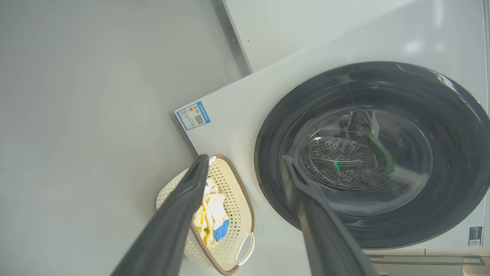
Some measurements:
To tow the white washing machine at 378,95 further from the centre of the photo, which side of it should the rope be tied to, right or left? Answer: right
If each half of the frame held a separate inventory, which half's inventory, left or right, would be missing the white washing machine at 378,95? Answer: left
